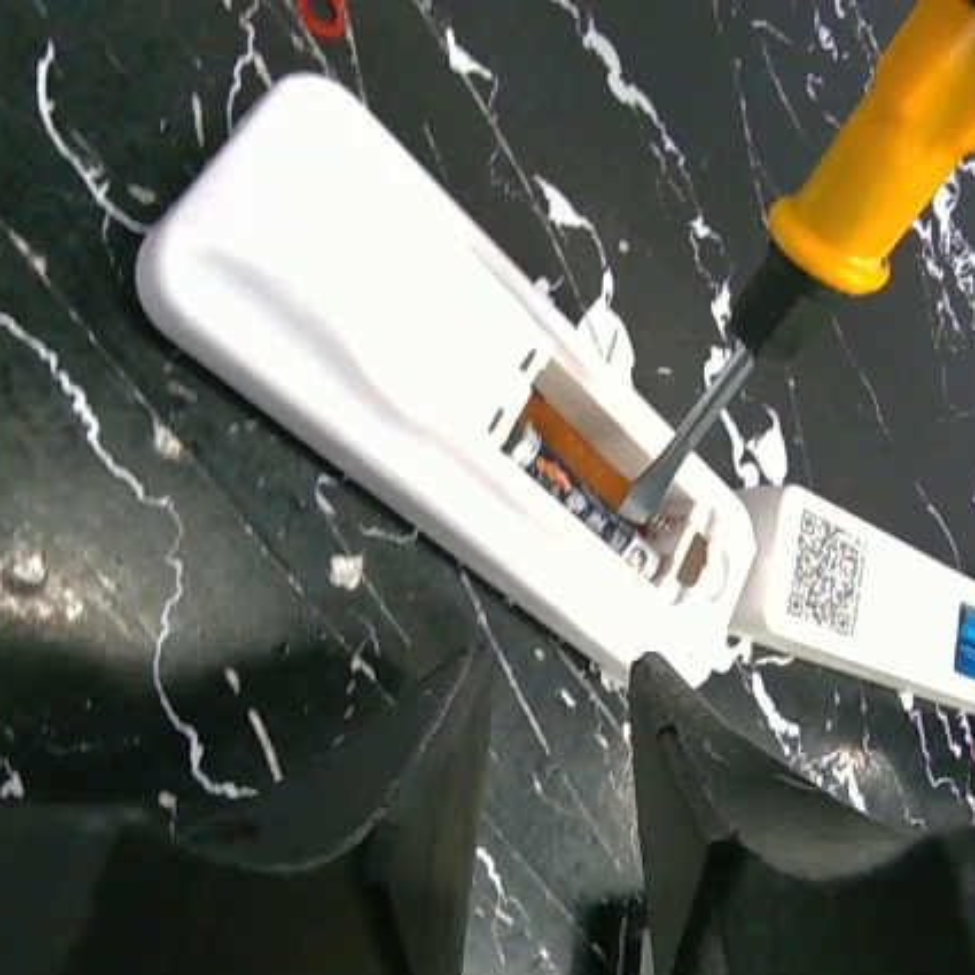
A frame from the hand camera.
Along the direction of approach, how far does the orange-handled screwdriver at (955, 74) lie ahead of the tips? 2.7 centimeters
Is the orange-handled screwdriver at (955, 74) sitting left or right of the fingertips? Right
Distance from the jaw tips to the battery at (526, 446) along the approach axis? 3.6 centimeters
